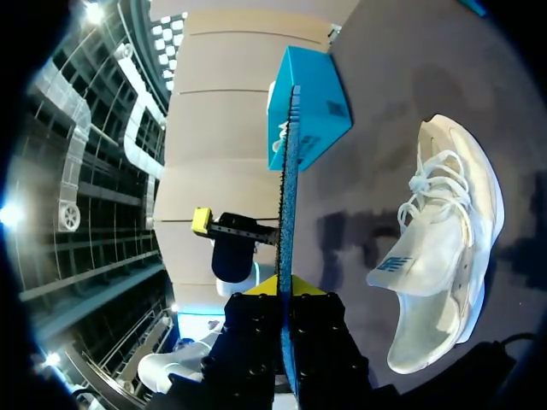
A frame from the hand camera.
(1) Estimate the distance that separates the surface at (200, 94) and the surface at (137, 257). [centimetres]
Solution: 609.5 cm
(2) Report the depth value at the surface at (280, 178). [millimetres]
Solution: 1818 mm
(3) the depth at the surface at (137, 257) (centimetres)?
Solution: 460.8 cm
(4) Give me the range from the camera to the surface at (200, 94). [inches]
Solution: 58.8 in
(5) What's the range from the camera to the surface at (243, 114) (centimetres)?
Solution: 168.3 cm
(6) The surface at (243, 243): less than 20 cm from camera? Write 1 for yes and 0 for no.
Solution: 0
